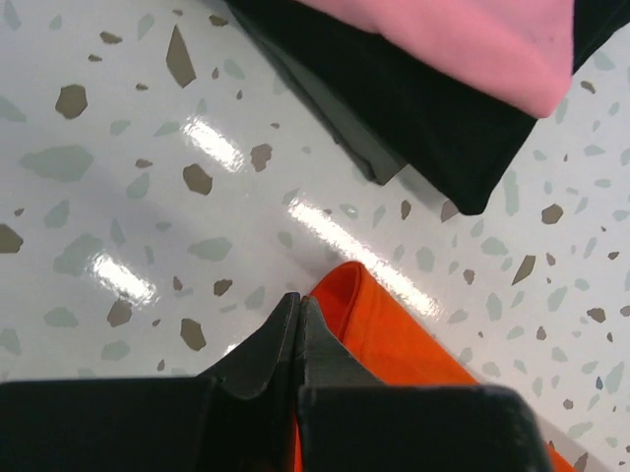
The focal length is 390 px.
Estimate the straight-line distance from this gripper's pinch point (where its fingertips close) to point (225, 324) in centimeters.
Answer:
10.0

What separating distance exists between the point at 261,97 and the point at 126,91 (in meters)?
0.073

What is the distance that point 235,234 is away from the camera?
0.228m

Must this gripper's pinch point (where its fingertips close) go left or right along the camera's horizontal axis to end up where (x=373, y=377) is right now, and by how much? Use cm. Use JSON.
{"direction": "right", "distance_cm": 1.9}

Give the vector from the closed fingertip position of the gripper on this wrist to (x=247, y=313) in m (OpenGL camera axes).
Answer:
(-0.037, -0.021, -0.086)

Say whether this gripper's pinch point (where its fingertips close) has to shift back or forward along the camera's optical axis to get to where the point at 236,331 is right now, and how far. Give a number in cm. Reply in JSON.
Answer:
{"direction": "forward", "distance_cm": 8.5}

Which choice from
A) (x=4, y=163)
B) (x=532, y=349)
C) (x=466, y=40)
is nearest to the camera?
(x=466, y=40)

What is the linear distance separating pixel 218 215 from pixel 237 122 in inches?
2.19

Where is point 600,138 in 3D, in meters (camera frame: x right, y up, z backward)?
(0.207, 0.075, -0.281)

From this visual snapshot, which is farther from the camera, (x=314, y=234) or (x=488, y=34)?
(x=314, y=234)

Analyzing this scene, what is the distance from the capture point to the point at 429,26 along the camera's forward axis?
172 mm

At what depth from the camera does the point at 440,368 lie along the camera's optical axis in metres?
0.260

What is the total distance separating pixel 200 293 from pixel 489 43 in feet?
0.658

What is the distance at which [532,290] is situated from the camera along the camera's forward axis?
0.279m

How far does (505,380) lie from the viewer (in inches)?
11.05

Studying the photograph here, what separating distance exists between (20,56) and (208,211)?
0.122 m

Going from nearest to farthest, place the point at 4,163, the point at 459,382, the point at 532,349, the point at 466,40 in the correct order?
the point at 466,40 → the point at 4,163 → the point at 459,382 → the point at 532,349

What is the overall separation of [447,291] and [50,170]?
250 mm

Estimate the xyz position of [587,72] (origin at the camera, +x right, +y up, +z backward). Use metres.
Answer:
(0.192, 0.120, -0.273)

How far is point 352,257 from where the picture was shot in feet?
0.807

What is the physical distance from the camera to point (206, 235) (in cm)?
22.4

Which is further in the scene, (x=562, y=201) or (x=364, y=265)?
(x=562, y=201)

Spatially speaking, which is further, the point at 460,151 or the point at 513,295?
the point at 513,295

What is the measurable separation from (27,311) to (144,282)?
6.2 centimetres

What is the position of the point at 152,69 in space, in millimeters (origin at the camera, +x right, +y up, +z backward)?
(-94, 94, -210)

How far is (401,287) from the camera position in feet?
0.837

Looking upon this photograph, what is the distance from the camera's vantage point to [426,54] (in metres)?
0.180
